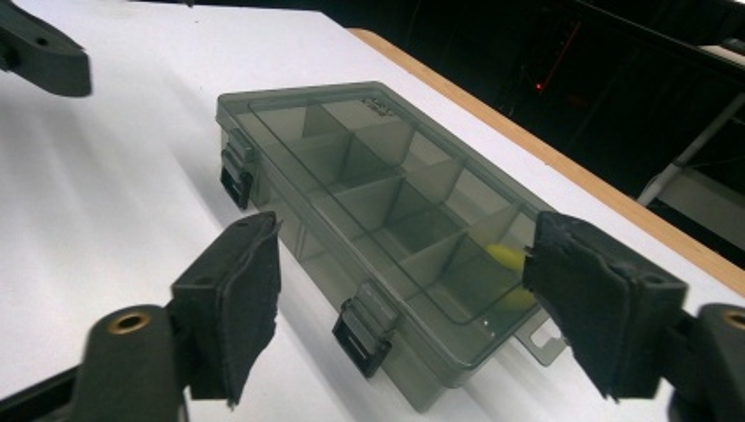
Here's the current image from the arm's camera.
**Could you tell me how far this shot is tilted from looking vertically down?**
51°

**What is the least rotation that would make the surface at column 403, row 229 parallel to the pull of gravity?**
0°

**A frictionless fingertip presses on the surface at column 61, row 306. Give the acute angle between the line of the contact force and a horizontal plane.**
90°

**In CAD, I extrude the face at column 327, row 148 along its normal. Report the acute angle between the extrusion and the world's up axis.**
90°

